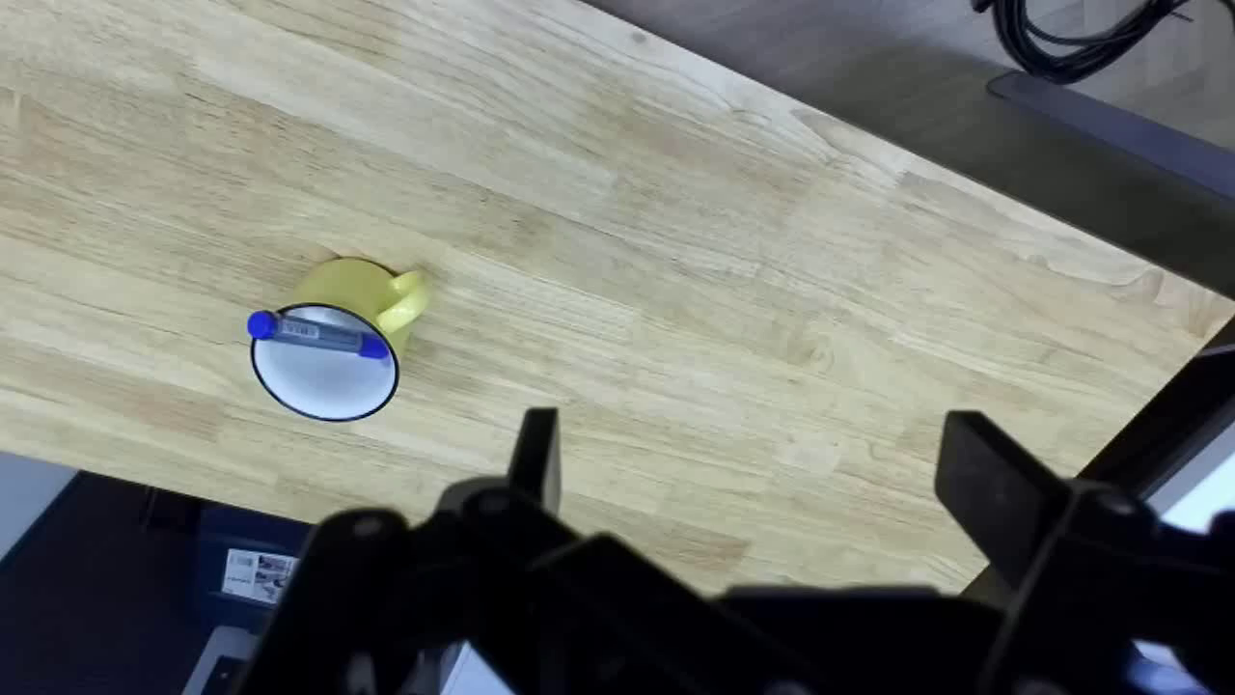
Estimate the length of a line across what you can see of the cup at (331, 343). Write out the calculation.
Physical size ~ 12.0 cm
Edge pixels: (306, 415), (362, 258)
Size in the image = sqrt((362 - 306)**2 + (415 - 258)**2) = 167 px
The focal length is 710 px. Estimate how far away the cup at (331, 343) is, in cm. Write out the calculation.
Distance from the camera = focal length * physical size / size in the image = 710 * 12.0 / 167 = 51.0 cm
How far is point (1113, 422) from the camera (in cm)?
66.3
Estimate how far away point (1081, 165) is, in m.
1.38
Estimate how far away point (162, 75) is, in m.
0.46
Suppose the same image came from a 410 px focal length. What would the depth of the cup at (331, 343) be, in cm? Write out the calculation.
Distance from the camera = focal length * physical size / size in the image = 410 * 12.0 / 167 = 29.5 cm
